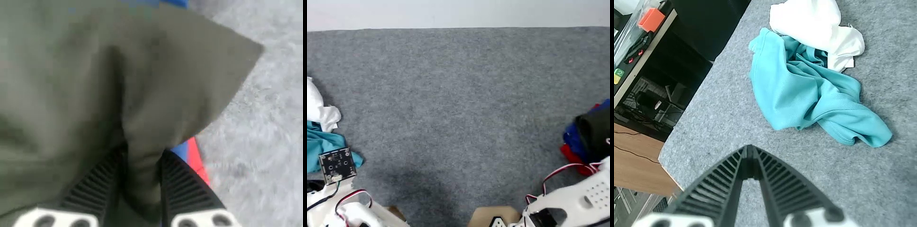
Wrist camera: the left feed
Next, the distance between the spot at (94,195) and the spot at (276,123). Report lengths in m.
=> 0.141
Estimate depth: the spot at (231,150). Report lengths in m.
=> 0.169
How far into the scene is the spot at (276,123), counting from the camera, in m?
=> 0.162
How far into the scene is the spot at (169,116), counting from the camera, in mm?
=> 120
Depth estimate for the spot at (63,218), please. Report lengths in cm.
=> 7.1
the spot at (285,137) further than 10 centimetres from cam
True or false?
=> True.
